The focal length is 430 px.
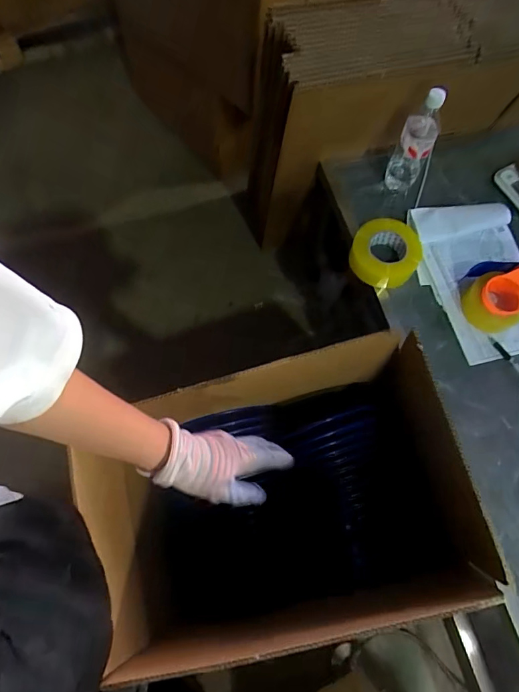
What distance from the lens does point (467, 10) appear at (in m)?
0.805

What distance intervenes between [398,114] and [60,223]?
3.611 ft

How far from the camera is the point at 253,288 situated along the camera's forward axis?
142.7cm

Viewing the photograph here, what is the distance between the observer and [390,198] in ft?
3.181

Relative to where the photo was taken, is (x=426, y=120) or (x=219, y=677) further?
(x=219, y=677)

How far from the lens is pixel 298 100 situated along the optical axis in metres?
0.823

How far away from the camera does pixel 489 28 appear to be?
819mm

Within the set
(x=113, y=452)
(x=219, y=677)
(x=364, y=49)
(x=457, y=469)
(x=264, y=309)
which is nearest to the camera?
(x=113, y=452)

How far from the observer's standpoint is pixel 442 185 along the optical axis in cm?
98.6

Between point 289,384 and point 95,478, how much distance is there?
13.41 inches

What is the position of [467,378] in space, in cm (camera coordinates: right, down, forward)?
(39.8, 6.2, 82.6)

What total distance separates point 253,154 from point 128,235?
492 millimetres

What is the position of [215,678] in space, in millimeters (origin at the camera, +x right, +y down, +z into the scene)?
(-107, 814, 1054)

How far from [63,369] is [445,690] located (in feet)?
3.805

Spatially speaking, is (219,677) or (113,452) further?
(219,677)

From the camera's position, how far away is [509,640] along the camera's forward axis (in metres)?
0.995

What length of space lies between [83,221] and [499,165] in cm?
123.5

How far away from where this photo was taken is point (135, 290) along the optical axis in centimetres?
142.6

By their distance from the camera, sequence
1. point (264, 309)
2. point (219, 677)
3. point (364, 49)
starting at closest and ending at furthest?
point (364, 49)
point (219, 677)
point (264, 309)

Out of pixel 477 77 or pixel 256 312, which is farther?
pixel 256 312

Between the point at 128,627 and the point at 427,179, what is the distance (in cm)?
103.4

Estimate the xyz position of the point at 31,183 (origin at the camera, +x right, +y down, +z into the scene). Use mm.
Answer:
(-763, -546, 1444)

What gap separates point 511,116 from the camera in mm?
1003
